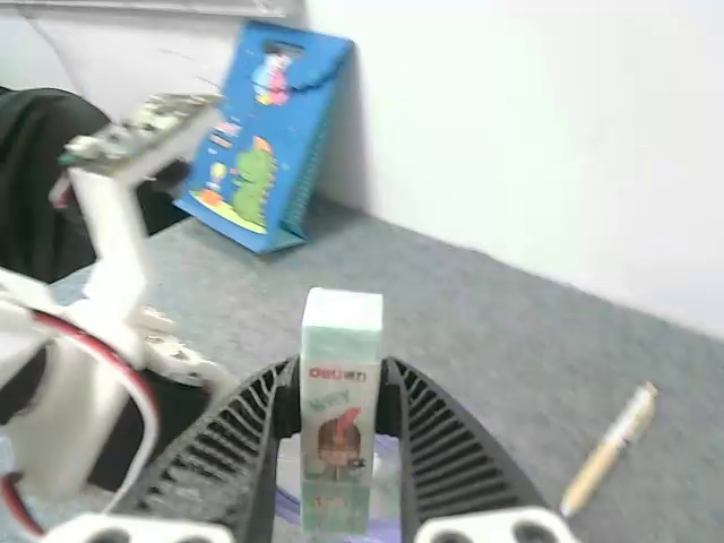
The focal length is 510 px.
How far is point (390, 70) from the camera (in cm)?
56.8
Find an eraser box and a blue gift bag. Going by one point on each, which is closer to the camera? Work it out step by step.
Eraser box: at (341, 442), depth ~ 12.0 cm
Blue gift bag: at (266, 136), depth ~ 62.3 cm
Depths: 12.0 < 62.3
Closer to the camera: eraser box
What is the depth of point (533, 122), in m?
0.49
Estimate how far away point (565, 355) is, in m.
0.44
